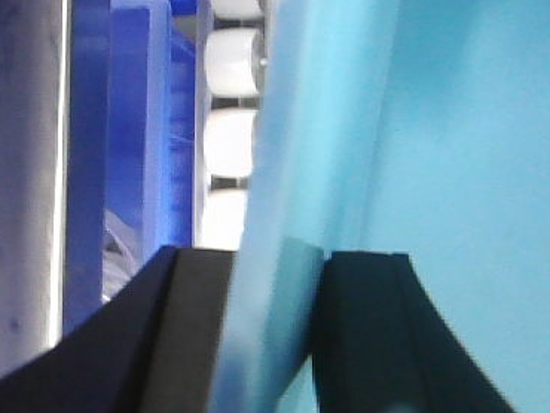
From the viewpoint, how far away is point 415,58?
0.578 feet

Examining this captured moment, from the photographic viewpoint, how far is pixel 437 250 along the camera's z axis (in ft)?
0.586

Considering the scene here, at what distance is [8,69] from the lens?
0.983 ft

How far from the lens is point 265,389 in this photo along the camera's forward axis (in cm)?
9.0

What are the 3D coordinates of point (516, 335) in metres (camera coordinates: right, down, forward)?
(0.056, 0.030, 0.174)

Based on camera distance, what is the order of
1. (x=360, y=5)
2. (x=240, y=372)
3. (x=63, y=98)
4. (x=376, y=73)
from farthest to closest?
1. (x=63, y=98)
2. (x=376, y=73)
3. (x=360, y=5)
4. (x=240, y=372)

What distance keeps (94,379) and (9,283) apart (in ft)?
0.783

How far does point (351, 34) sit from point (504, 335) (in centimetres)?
9.3

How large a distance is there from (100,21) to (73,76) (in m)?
0.030

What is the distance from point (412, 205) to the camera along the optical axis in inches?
7.06

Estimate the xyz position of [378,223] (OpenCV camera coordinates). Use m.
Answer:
(0.026, 0.004, 0.183)

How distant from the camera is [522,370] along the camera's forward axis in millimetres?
175

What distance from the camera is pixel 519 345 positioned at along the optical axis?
6.87 inches

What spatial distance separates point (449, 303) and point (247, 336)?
0.108m

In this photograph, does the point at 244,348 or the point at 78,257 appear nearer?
the point at 244,348

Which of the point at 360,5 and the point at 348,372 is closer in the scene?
the point at 348,372

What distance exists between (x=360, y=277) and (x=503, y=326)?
0.269ft

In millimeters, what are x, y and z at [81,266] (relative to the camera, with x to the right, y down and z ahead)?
(-80, 24, 304)

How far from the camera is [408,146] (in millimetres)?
178

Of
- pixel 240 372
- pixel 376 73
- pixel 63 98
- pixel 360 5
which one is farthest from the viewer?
pixel 63 98

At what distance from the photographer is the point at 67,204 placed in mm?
299

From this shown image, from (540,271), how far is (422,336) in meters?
0.086

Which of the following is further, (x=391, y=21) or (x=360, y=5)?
(x=391, y=21)
